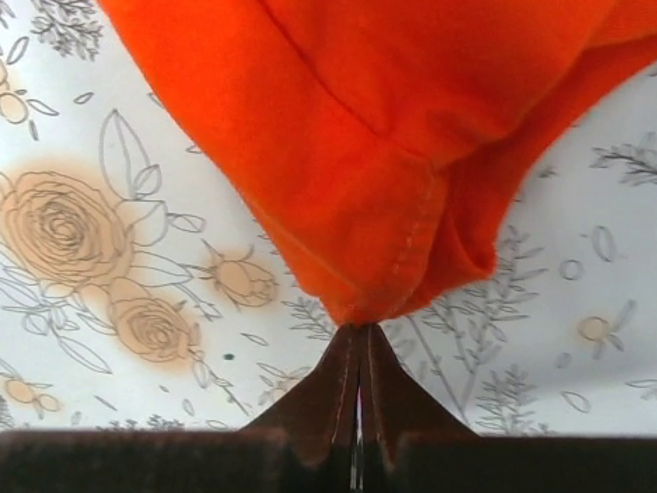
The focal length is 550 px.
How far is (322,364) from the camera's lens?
0.350 feet

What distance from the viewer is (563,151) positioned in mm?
136

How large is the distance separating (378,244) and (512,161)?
0.134 ft

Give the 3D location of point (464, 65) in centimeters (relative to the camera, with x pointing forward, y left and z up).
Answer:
(10.7, -2.7, 3.6)

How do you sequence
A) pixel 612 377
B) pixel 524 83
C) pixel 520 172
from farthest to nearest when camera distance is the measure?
pixel 612 377 → pixel 520 172 → pixel 524 83

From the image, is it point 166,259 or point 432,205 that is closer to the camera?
point 432,205

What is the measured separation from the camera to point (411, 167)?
0.378ft

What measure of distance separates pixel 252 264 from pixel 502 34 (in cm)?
9.7

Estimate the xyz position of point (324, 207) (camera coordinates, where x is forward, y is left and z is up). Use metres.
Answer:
(0.115, 0.001, 0.008)

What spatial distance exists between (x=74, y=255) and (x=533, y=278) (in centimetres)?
13.9

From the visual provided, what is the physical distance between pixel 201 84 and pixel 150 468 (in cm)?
9.1

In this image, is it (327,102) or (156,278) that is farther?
(156,278)

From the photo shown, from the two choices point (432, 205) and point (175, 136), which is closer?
point (432, 205)

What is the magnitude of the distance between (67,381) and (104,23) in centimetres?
12.8

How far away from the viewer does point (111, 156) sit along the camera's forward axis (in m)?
0.16

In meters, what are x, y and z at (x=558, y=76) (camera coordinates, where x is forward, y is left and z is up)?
(0.103, -0.044, 0.032)

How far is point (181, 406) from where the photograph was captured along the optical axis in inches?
7.94

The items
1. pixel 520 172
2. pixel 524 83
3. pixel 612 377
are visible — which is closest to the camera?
pixel 524 83

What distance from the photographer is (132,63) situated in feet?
0.47

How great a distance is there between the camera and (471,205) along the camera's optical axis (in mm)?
134

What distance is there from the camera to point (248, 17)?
10.8 cm

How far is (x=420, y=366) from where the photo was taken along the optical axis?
17.6 cm

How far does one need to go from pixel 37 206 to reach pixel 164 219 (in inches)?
1.55
